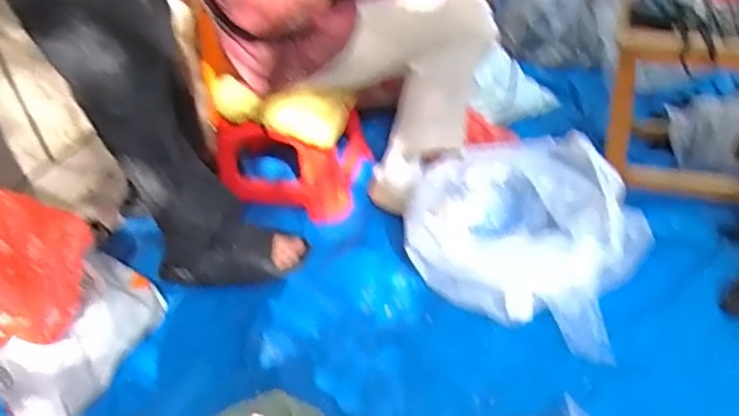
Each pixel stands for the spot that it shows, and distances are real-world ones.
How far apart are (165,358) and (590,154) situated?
2.683ft

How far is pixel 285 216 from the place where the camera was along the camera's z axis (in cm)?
137.1

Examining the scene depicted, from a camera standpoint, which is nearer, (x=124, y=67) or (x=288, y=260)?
(x=124, y=67)

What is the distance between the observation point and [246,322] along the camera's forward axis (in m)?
1.190

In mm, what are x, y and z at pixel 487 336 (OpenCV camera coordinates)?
(202, 219, 1113)

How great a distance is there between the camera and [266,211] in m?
1.362

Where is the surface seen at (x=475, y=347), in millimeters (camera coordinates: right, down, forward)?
(181, 236, 1108)

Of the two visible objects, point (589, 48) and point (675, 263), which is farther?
point (589, 48)

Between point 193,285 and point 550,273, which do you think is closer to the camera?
point 550,273

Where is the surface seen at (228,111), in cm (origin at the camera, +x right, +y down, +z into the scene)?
(-27.4, -18.9, 128.5)

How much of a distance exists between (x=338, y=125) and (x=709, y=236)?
0.752 m

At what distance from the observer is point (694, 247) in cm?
119.3

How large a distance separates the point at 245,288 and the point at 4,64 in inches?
25.84

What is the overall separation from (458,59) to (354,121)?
32.7 centimetres

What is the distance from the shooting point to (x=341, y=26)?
3.916 feet

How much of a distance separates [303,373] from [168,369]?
221mm

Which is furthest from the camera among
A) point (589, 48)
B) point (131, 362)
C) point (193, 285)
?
point (589, 48)

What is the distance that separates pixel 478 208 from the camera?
127.2 cm

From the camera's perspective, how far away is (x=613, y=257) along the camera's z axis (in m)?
1.086

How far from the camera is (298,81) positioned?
4.089ft

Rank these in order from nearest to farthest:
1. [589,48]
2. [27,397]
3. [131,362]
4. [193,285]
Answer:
[27,397] → [131,362] → [193,285] → [589,48]

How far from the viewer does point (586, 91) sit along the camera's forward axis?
1.687 m

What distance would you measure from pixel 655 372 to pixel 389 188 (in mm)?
622
